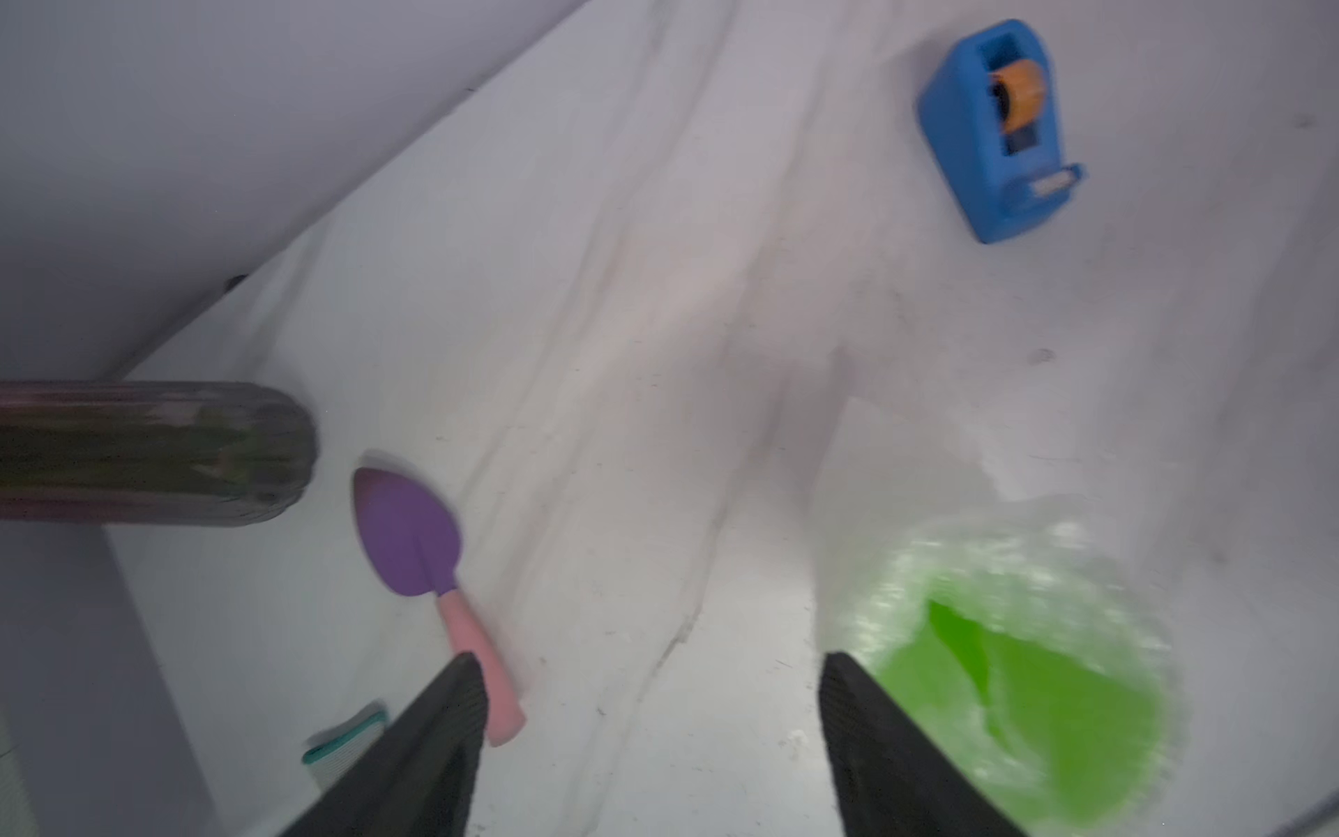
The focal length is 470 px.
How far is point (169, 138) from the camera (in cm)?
33.3
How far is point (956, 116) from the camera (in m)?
0.310
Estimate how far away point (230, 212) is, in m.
0.395
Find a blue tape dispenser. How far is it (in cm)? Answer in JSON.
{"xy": [987, 114], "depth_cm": 29.6}
